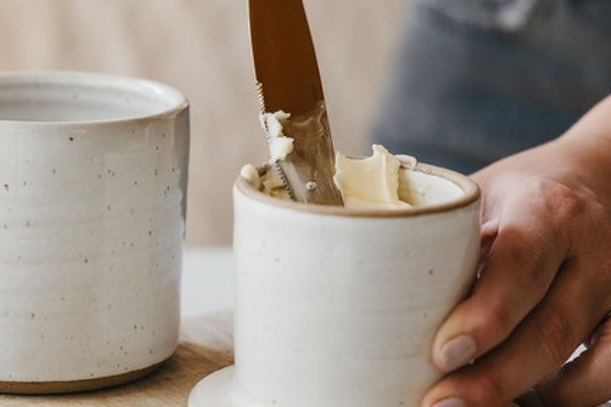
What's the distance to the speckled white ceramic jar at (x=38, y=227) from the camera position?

72.8 centimeters.

